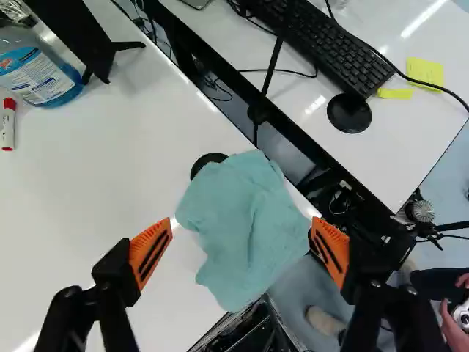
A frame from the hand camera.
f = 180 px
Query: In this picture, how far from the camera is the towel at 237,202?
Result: 29.5cm
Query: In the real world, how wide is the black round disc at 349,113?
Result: 8.9cm
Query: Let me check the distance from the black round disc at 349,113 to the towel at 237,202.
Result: 28.6cm
